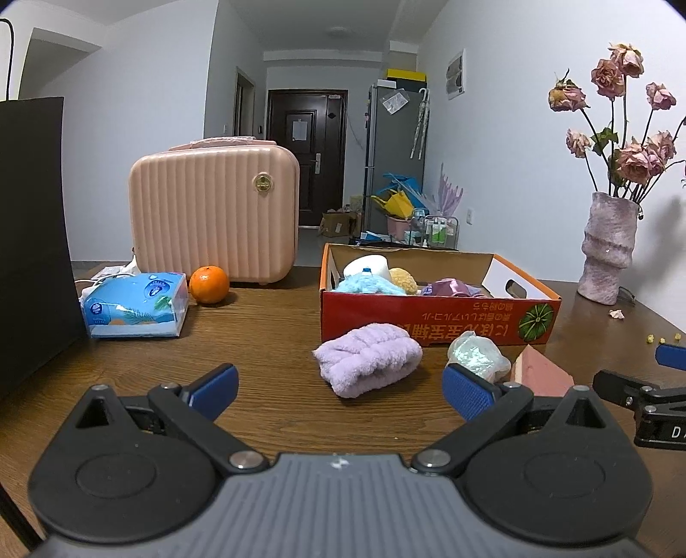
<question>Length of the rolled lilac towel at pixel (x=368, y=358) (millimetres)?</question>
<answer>97 mm.</answer>
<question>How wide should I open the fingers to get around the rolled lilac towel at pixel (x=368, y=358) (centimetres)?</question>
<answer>6.2 cm.</answer>
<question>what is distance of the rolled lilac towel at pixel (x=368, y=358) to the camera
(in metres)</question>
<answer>0.278 m.</answer>
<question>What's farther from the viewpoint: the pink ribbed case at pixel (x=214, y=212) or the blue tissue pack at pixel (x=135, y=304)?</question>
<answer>The pink ribbed case.</answer>
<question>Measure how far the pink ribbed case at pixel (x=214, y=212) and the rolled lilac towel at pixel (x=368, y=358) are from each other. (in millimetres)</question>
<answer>358 mm.</answer>
